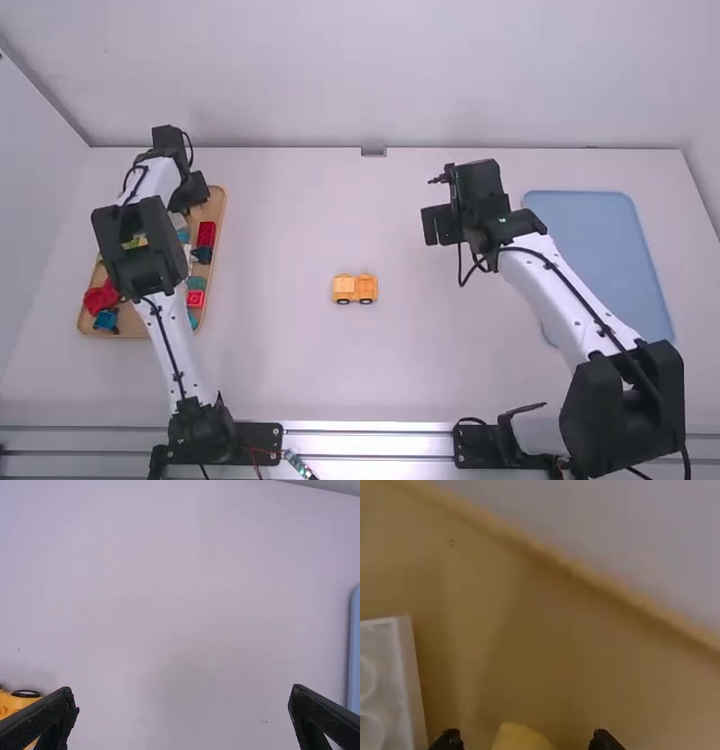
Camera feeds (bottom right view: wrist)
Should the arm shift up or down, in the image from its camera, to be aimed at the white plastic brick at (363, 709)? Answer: up
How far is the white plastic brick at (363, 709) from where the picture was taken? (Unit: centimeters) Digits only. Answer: 9.4
